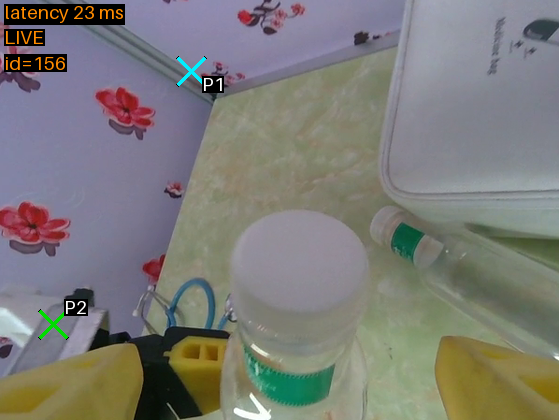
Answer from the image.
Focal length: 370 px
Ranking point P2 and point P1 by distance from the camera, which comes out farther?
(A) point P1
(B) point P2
(A) point P1
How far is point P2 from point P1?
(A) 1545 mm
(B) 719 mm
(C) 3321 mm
(B) 719 mm
